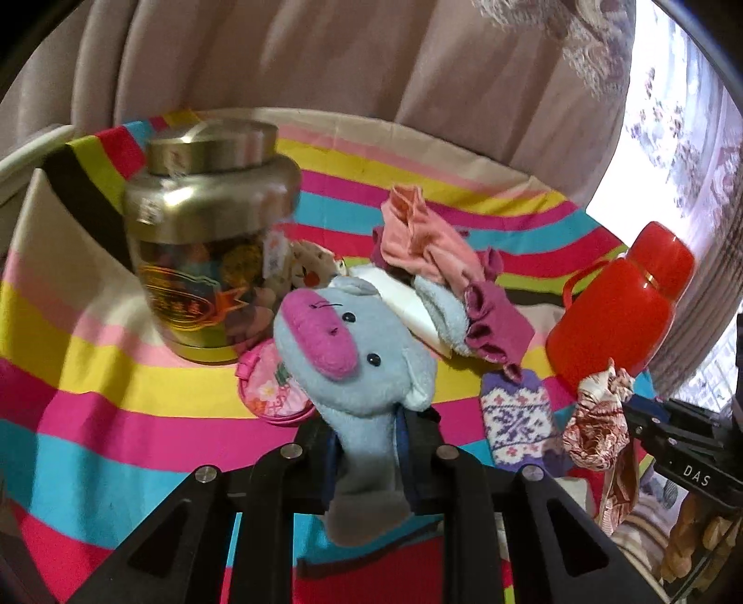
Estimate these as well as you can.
### Find the true width of the pink snout. In metres, please.
0.017

### In this image, which is closer: the pink snout or the pink pouch near column 267, row 389?
pink snout

### depth of the gold-lidded jar
In metres, please.
0.129

